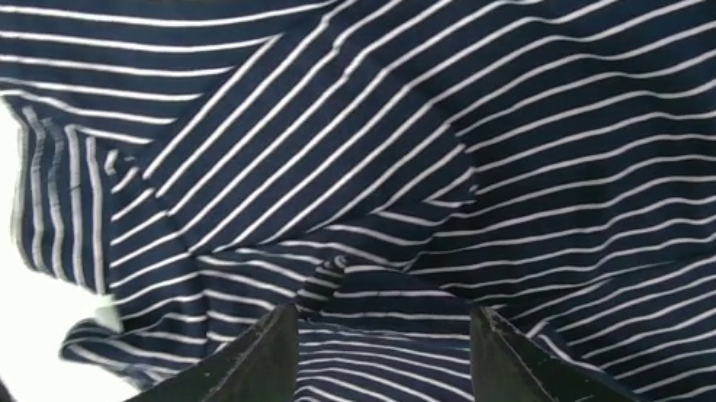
what depth is the cloth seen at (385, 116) at
Give it in centimetres. Return JSON. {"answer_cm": 14.6}
